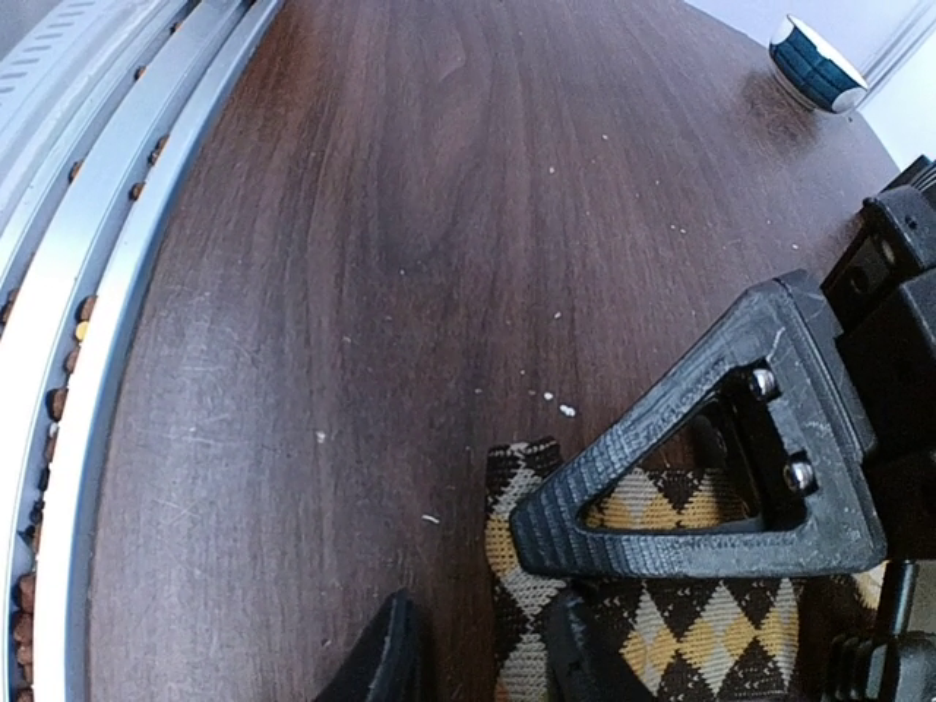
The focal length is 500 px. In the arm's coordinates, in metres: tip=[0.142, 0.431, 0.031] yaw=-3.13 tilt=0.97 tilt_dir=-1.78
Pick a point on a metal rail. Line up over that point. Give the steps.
Metal rail: at (85, 288)
Going straight down, the gripper lands at: (458, 612)
Error right in the image ≈ -0.115 m
Error up in the image ≈ 0.073 m
Image right, in the arm's axes = (cos(yaw), sin(yaw)) = (cos(-3.13), sin(-3.13)) = (-1.000, -0.012)
Image up, in the arm's axes = (-sin(yaw), cos(yaw)) = (0.012, -1.000)
Move = error right × image right + error up × image up = -0.115 × (-1.000, -0.012) + 0.073 × (0.012, -1.000) = (0.116, -0.072) m
New position = tip + move = (0.142, 0.431) + (0.116, -0.072) = (0.258, 0.359) m
Distance to move = √(0.116² + (-0.072)²) = 0.137 m
Already lined up (within 0.02 m)? 0.137 ≥ 0.02, so no
